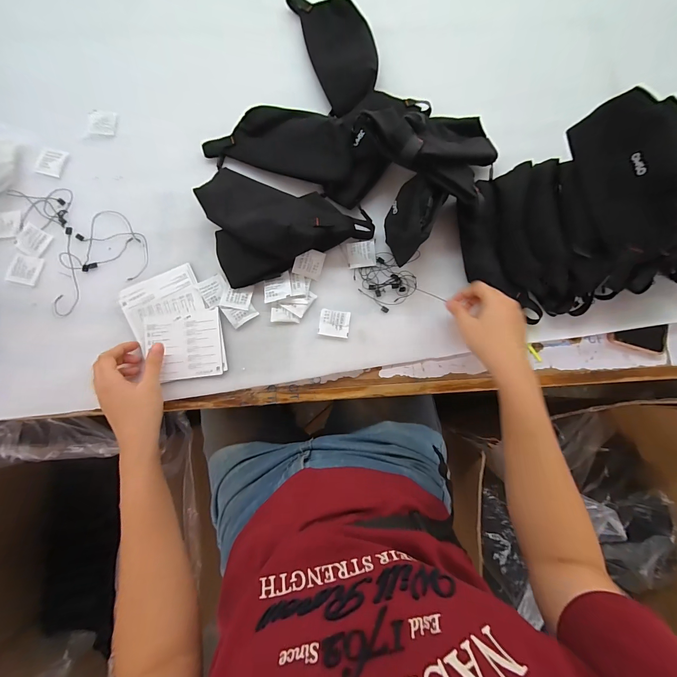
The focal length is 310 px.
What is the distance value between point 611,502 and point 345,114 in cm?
109.4

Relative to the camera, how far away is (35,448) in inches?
22.33

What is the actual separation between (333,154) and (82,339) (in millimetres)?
435

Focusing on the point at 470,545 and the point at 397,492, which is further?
the point at 470,545

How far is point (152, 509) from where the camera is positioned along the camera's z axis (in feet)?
1.111

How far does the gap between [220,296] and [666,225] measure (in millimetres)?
536

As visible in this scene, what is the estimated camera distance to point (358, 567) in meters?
0.271

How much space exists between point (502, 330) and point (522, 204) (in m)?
0.189

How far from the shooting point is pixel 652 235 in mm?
343

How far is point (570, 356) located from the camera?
0.457 meters

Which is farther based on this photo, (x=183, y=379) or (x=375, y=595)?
(x=183, y=379)

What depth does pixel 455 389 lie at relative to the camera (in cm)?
44.7

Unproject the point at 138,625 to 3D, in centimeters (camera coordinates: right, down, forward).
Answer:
(-19.4, 27.9, 30.1)

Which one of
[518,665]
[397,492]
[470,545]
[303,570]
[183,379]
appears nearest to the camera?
[518,665]

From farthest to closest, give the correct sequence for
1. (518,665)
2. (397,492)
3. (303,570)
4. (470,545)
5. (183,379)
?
(470,545) > (183,379) > (397,492) > (303,570) > (518,665)

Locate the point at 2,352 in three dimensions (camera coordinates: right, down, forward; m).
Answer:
(-0.465, 0.019, 0.429)

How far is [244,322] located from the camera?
0.437 meters

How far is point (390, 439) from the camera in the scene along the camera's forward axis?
0.477 m

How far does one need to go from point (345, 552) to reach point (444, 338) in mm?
301

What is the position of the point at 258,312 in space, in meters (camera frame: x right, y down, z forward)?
(-0.114, -0.036, 0.440)

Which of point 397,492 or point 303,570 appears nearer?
point 303,570

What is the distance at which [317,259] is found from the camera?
445 mm

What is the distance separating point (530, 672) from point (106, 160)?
72.6 centimetres
